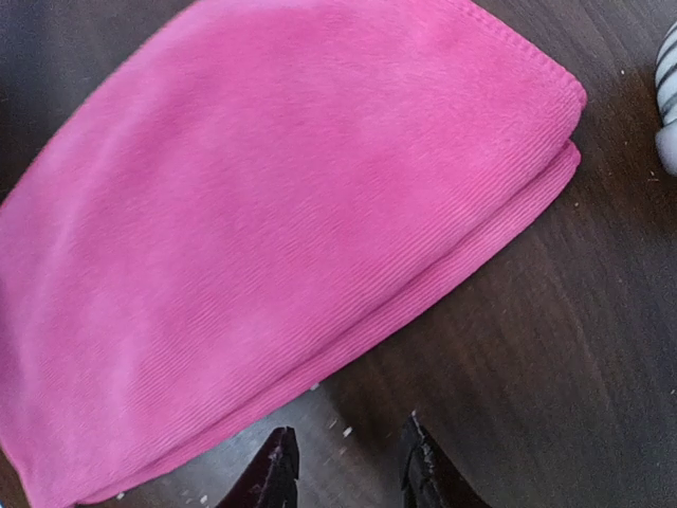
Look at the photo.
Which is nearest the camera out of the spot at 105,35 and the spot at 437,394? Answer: The spot at 437,394.
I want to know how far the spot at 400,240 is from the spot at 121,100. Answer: About 12.2 centimeters.
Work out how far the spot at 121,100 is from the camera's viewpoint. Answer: About 11.7 centimeters.
